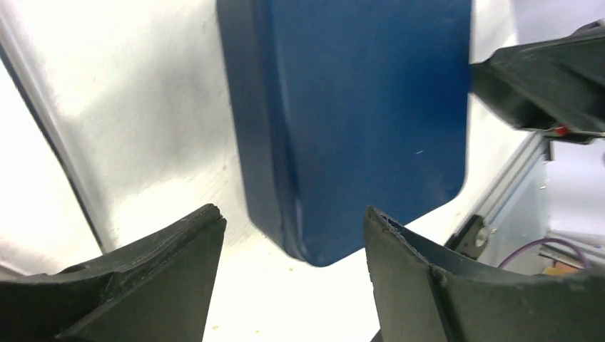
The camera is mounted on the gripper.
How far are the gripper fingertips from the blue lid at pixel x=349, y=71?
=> about 9 centimetres
